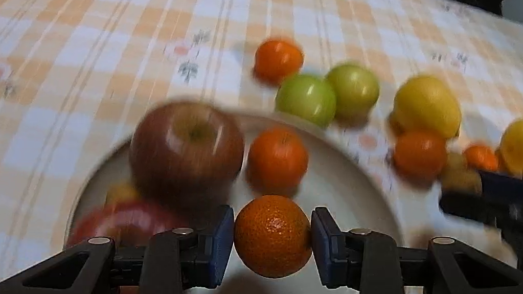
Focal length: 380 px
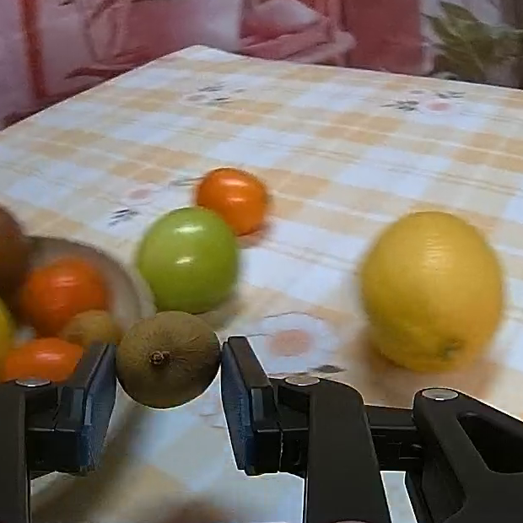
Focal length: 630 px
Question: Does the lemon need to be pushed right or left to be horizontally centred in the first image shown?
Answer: left

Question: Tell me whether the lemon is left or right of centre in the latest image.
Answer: right

